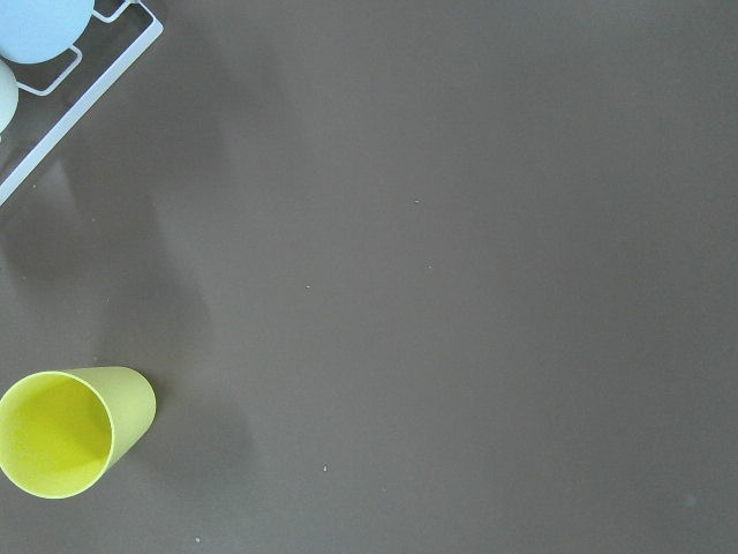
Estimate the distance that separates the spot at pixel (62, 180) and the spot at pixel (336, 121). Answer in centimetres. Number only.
21.1
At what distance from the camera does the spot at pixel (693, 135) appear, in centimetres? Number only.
38.4
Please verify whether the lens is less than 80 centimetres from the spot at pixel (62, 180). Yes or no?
Yes
